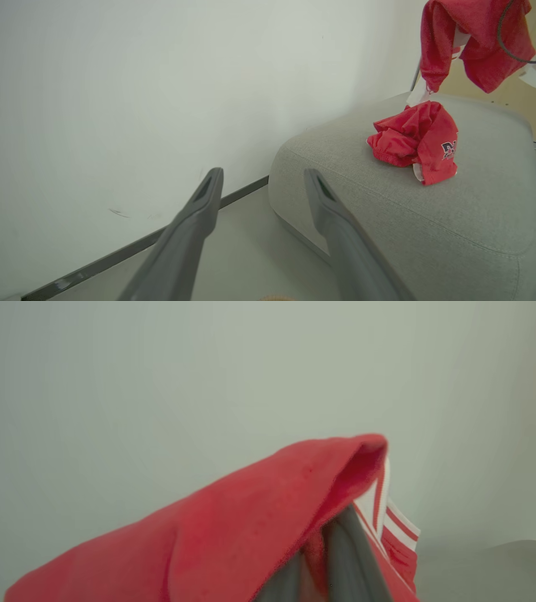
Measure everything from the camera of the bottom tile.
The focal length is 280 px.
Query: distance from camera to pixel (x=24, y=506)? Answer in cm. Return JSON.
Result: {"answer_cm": 56.8}
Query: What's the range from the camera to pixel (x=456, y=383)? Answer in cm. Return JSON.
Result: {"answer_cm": 72.1}
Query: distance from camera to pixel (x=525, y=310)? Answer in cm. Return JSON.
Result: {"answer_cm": 72.4}
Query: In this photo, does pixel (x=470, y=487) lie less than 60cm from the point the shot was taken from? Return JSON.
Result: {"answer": false}
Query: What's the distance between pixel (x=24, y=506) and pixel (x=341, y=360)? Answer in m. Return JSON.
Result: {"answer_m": 0.700}
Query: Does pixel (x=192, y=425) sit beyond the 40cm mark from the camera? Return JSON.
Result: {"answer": true}
